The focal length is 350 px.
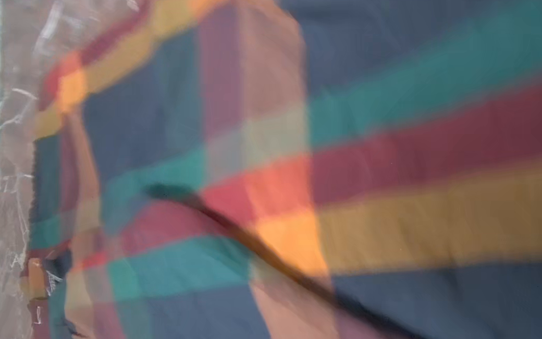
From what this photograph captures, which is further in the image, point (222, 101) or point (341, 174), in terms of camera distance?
point (222, 101)

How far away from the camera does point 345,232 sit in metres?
0.20

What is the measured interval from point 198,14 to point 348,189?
217 mm

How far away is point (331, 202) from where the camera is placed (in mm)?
202

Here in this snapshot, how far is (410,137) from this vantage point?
0.586 ft

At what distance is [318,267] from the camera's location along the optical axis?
0.664 feet

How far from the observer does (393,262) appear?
0.582 ft

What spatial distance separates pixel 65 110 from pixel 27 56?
0.21 m

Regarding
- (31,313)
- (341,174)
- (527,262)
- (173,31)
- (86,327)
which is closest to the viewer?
(527,262)

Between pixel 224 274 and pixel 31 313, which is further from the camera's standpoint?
pixel 31 313

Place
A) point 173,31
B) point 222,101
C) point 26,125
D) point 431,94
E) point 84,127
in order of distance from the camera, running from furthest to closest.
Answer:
point 26,125 → point 84,127 → point 173,31 → point 222,101 → point 431,94

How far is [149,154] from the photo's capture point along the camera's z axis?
0.34 m

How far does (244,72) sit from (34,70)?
0.47m

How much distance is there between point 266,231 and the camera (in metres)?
0.23

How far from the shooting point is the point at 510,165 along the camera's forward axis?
14.9cm

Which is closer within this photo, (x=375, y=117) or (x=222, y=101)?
(x=375, y=117)

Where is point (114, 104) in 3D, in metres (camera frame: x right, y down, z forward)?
(-0.163, -0.062, 0.396)

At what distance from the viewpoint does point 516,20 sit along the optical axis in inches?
6.05

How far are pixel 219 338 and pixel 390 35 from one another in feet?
0.70

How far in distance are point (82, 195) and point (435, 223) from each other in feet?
1.28

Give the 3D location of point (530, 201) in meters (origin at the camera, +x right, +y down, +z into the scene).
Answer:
(0.112, 0.013, 0.141)

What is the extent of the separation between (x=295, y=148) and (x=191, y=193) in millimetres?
105

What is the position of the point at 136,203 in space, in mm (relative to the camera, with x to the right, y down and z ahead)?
(-120, 31, 331)
